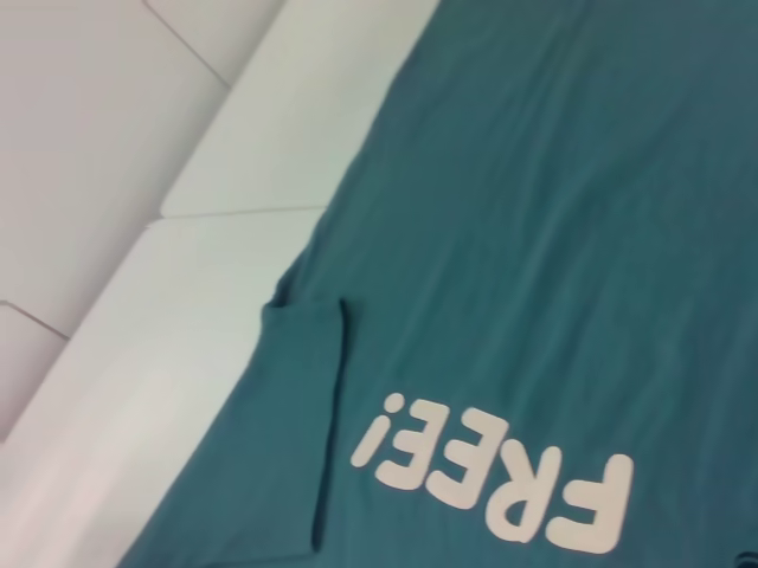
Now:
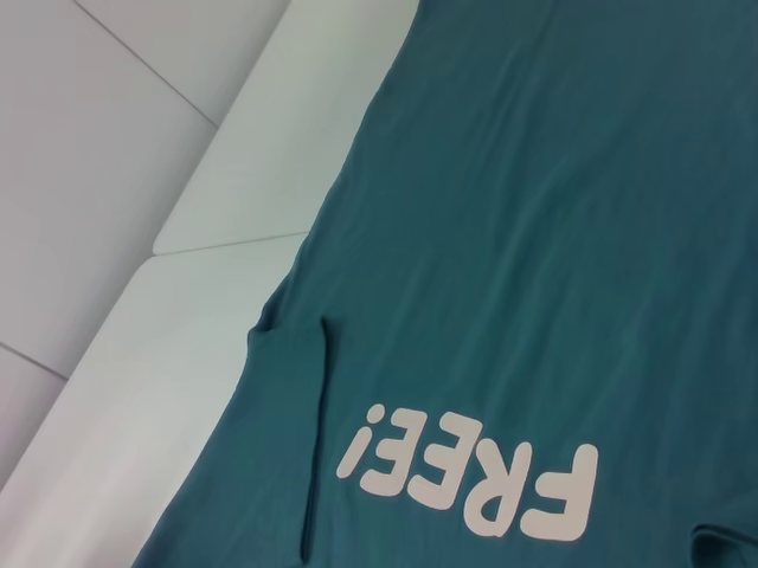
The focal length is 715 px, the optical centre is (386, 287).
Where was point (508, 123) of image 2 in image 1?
[544, 108]
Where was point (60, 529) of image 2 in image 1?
[59, 494]
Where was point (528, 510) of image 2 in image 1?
[555, 518]
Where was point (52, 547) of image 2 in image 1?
[50, 511]
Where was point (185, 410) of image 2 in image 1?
[192, 381]
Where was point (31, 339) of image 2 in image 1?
[32, 296]
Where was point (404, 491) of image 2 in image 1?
[423, 486]
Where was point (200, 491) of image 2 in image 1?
[208, 468]
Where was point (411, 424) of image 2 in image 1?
[432, 417]
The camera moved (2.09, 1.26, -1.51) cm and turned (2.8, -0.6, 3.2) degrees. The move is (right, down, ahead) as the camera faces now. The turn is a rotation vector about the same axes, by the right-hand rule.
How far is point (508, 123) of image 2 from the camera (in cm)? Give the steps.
Match in image 1: (544, 108)
Lens distortion: small
Corrected for the turn = (544, 108) rotated by (-2.8, 0.6, -3.2) degrees = (541, 136)
Parallax in x = 541 - 508 = 33 px
Pixels from centre = 541 - 386 = 155 px
Depth = (focal length * move right - pixels from centre * move ahead) / parallax = (715 * 2.09 - 155 * (-1.51)) / 33 = (1494.35 - (-234.05)) / 33 = 1728.4 / 33 = 52.4 cm
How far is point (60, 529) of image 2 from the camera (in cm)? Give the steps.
Match in image 1: (59, 494)
Lens distortion: small
Corrected for the turn = (59, 494) rotated by (-2.8, 0.6, -3.2) degrees = (76, 549)
Parallax in y = 549 - 529 = 20 px
Pixels from centre = 549 - 287 = 262 px
Depth = (focal length * move down - pixels from centre * move ahead) / parallax = (715 * 1.26 - 262 * (-1.51)) / 20 = (900.9 - (-395.62)) / 20 = 1296.52 / 20 = 64.8 cm
